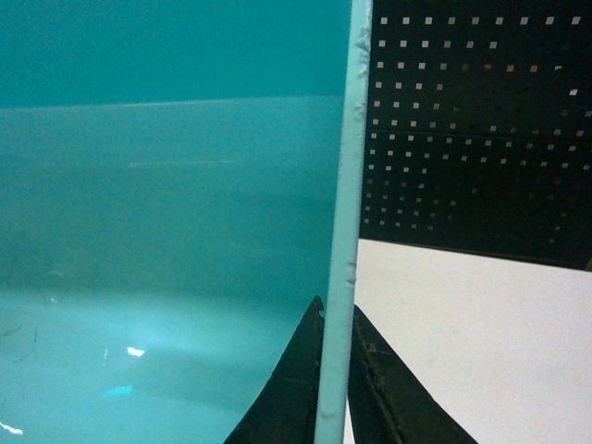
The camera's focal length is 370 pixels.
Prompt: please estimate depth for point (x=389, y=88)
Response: approx. 0.638 m

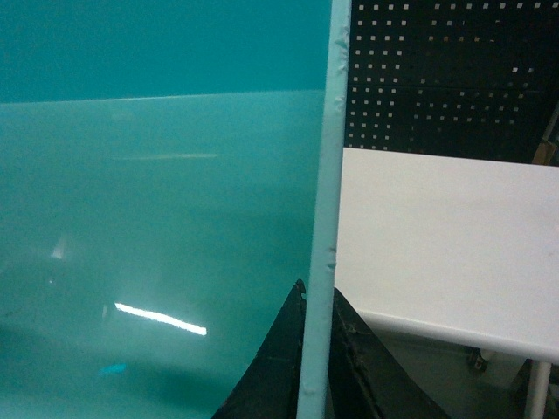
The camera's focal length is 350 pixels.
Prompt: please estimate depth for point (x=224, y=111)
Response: approx. 0.183 m

